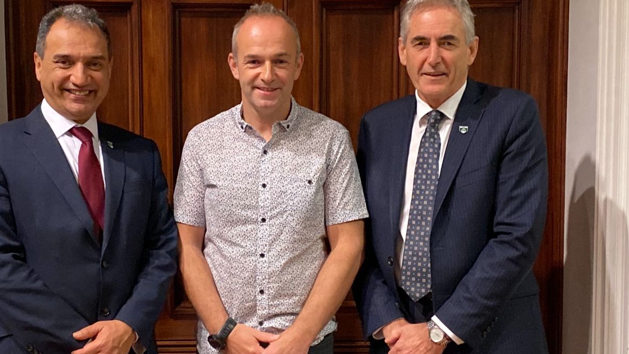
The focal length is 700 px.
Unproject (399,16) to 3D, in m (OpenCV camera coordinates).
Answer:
(0.30, -0.56, 2.47)

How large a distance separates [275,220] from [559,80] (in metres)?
1.21

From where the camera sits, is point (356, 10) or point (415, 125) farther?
point (356, 10)

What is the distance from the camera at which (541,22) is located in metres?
2.49

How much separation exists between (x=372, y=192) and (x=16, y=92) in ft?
4.25

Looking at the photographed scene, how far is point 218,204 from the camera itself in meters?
1.90

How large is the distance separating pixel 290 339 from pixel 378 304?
27 cm

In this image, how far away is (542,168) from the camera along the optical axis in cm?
190

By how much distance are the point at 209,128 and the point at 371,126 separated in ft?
1.57

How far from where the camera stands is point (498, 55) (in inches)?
98.2

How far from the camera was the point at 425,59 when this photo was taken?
75.4 inches

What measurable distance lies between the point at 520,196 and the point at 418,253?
0.31 m

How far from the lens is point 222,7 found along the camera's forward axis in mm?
2426

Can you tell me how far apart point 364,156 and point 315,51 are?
541 mm

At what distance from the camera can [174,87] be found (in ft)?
7.95

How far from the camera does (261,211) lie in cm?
189

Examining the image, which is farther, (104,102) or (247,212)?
(104,102)

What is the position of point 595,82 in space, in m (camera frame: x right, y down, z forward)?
(0.90, -0.30, 2.27)

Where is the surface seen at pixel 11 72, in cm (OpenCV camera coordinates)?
(-104, -36, 237)

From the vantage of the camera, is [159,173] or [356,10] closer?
[159,173]

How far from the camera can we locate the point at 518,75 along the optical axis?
2490 millimetres
